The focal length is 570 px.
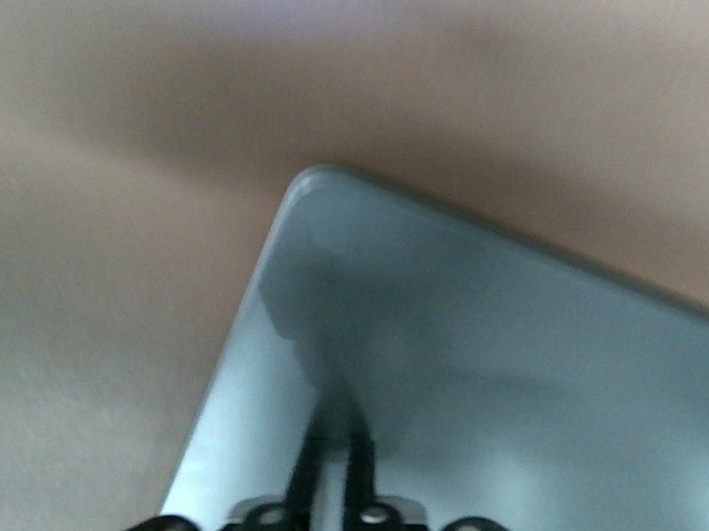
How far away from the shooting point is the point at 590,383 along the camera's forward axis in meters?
0.157

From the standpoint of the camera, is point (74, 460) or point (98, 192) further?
point (74, 460)

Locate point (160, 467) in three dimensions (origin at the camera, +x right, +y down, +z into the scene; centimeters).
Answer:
(-5.9, 6.2, 17.4)

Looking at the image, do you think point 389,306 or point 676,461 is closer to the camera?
point 389,306

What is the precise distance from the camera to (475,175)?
0.421 ft

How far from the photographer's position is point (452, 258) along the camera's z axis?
0.445ft

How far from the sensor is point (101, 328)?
146 mm

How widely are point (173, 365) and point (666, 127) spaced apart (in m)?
0.135

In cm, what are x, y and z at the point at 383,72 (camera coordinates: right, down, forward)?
(0.6, -4.0, 11.5)

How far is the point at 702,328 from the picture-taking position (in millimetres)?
150

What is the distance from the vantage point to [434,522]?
177mm

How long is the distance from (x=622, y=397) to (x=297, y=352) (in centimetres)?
9.4

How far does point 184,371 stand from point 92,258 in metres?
0.040

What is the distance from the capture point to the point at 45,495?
0.178 metres

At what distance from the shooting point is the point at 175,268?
137 millimetres

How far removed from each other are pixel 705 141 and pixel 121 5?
0.128 m

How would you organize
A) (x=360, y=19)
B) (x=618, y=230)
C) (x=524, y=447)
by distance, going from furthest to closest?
(x=524, y=447) > (x=618, y=230) > (x=360, y=19)

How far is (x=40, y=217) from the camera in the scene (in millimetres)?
129

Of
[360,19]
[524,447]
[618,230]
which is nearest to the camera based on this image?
[360,19]

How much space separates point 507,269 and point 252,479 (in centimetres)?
9.8

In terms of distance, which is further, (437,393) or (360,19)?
(437,393)

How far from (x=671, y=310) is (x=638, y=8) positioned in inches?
3.10

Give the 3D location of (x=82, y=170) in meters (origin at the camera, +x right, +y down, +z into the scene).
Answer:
(-0.059, -0.021, 0.123)
